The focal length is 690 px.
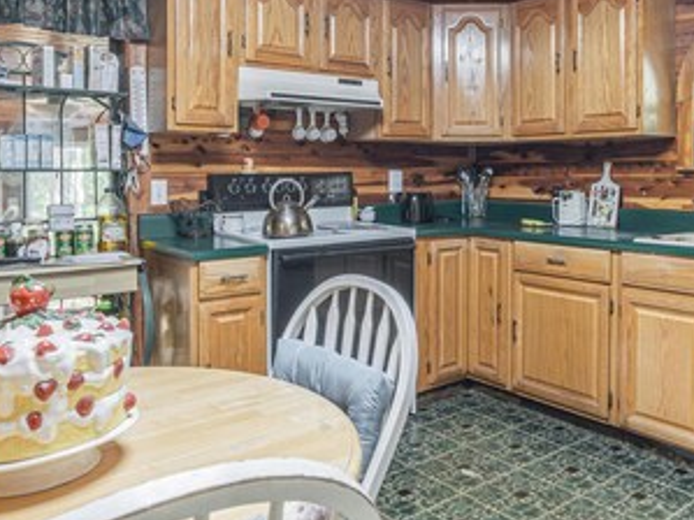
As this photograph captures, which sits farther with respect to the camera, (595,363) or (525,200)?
(525,200)

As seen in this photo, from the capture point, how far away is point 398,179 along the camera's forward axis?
4.11 metres

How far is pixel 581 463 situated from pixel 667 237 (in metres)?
1.09

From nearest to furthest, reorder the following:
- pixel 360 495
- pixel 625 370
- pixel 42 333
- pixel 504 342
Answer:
pixel 360 495 → pixel 42 333 → pixel 625 370 → pixel 504 342

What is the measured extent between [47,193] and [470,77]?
7.16 ft

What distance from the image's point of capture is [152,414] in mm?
1494

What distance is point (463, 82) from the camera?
3774mm

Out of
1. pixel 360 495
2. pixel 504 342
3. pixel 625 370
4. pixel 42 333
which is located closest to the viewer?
pixel 360 495

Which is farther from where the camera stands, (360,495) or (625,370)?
(625,370)

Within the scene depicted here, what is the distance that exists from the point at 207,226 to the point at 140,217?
301 mm

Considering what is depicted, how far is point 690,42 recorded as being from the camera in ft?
10.1

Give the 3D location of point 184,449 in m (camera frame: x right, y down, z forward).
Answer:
(-0.28, 0.33, 1.33)

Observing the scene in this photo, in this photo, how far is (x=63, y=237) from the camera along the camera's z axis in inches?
124

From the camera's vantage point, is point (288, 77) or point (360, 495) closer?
point (360, 495)

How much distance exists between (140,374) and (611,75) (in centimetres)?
253

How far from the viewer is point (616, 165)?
3.51 metres

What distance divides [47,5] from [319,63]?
1.20m

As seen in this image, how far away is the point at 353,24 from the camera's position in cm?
352

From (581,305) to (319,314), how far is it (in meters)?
1.19

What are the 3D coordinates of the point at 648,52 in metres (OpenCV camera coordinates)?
(1.44, -0.99, 3.02)

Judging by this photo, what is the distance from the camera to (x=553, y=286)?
322 centimetres

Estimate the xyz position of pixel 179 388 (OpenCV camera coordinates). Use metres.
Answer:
(-0.36, 0.27, 1.65)

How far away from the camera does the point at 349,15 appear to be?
3.50m
